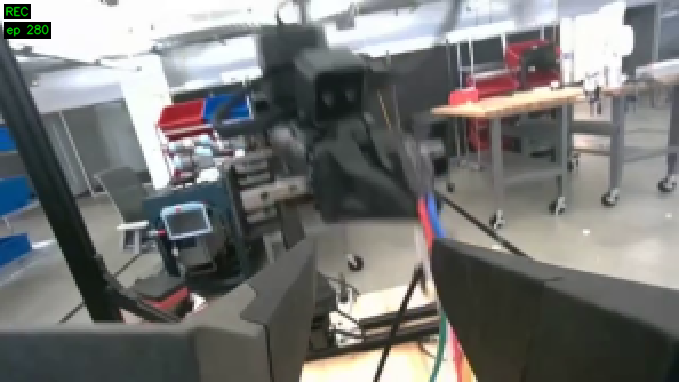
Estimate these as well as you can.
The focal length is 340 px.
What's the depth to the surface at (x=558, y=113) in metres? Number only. 2.93
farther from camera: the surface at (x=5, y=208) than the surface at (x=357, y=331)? yes
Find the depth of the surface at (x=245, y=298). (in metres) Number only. 0.07
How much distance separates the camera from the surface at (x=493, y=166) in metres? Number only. 2.95
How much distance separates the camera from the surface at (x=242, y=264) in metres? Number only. 2.67
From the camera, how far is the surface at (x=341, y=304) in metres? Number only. 0.79
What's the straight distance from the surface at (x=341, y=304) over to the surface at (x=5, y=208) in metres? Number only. 4.05
